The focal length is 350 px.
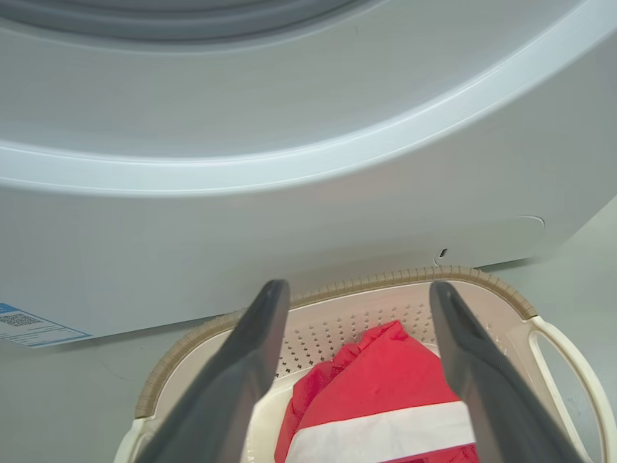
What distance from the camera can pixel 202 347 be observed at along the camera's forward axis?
25.2 cm

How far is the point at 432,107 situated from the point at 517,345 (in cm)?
18.8

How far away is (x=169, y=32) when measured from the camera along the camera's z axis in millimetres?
154

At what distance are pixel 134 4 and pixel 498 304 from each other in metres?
0.267

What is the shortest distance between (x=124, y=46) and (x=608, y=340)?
54.4 centimetres

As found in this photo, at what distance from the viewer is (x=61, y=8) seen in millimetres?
142

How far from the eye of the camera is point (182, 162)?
203 mm

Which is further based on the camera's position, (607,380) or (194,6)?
(607,380)

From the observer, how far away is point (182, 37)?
15.6 centimetres

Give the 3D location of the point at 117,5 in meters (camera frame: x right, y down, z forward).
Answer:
(-0.069, -0.083, 0.143)

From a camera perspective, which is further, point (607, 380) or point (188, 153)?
point (607, 380)

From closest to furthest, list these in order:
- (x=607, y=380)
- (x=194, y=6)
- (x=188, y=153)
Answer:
(x=194, y=6) → (x=188, y=153) → (x=607, y=380)

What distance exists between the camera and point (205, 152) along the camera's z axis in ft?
0.656

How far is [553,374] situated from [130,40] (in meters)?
0.474

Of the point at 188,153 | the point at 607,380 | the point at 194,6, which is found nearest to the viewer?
the point at 194,6

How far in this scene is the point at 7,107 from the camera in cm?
17.5

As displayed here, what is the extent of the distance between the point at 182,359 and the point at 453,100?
0.234 meters

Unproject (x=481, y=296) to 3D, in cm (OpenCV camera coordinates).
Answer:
(13.1, 4.9, 24.8)

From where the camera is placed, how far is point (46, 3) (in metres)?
0.140

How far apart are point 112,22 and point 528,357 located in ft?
0.997

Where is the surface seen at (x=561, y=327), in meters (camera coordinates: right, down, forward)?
(0.313, 0.118, 0.385)

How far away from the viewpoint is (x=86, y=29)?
151 mm
